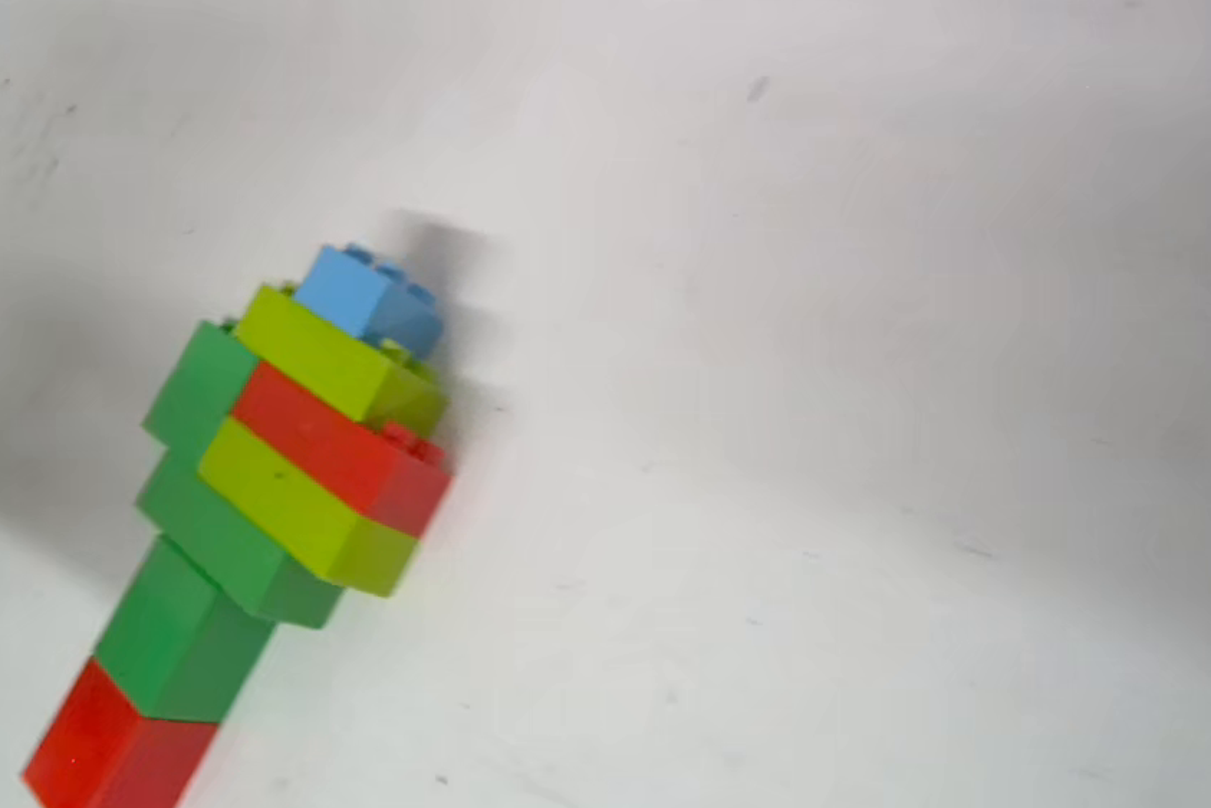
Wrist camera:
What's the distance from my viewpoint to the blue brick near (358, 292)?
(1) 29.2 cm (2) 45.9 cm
1
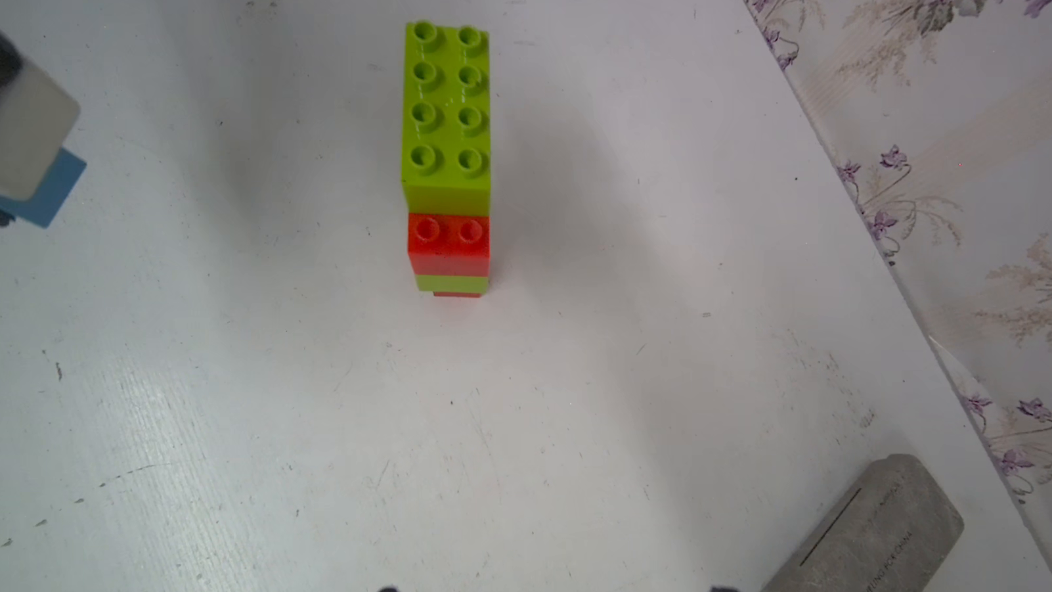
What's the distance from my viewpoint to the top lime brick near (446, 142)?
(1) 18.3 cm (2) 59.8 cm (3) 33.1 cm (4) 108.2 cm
1
